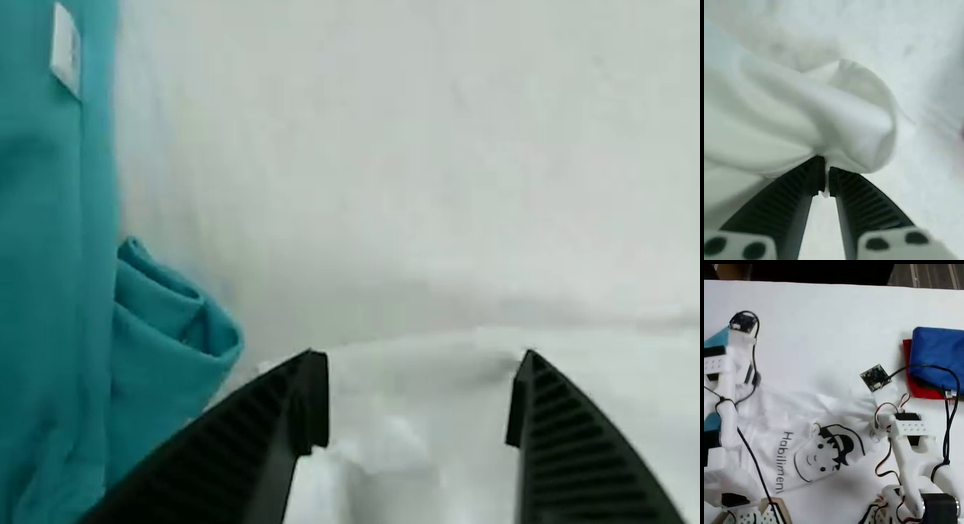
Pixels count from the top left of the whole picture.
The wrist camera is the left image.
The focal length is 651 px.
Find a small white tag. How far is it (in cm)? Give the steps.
Pixel: (68, 50)
Endpoints: (64, 85), (68, 10)
Apparent size = sqrt((68 - 64)^2 + (85 - 10)^2) = 75 px
True size: about 1.6 cm
Depth = focal length * true size / apparent size = 651 * 1.6 / 75 = 13.9 cm
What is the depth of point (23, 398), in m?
0.14
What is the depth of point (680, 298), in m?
0.14
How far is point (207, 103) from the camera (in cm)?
14.3
